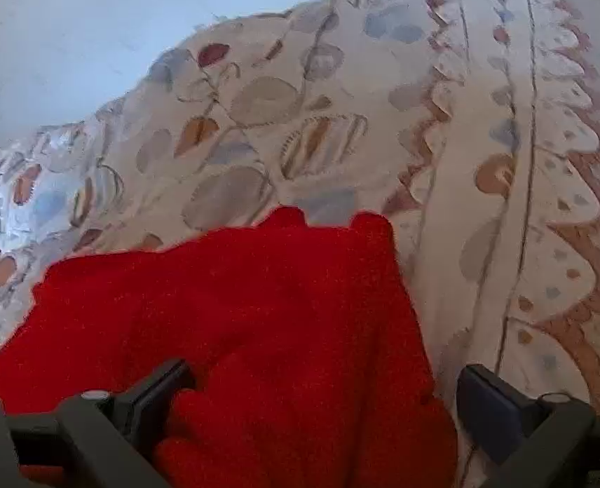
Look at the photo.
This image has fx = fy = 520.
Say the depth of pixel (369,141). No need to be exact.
Maybe 37 cm.
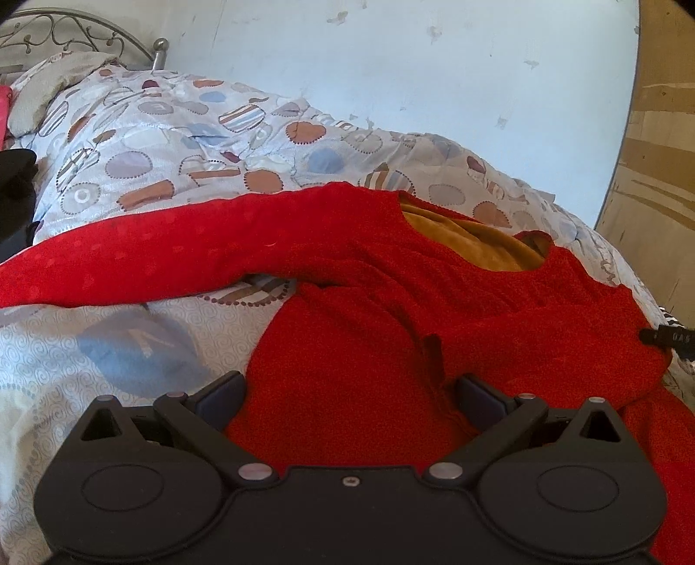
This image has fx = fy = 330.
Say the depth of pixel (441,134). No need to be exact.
Maybe 118 cm.
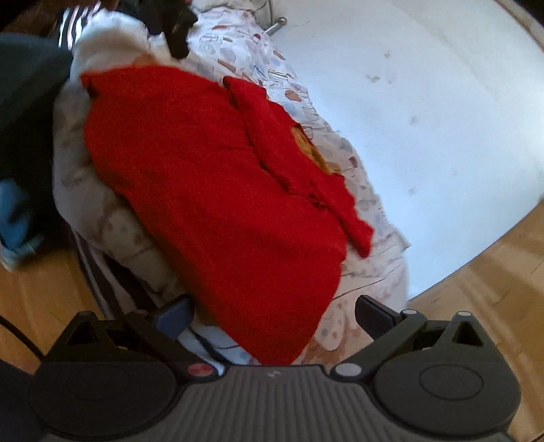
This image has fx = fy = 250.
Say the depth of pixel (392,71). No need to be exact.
Maybe 135 cm.
